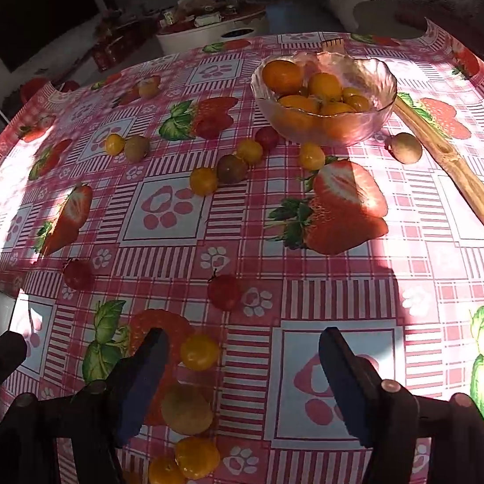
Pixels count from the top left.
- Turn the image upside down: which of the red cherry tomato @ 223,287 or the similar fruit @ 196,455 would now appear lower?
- The red cherry tomato
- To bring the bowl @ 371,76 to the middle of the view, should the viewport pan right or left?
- Right
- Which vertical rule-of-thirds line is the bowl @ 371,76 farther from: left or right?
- Left
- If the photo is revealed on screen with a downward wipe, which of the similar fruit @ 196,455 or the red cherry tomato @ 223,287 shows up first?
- The red cherry tomato
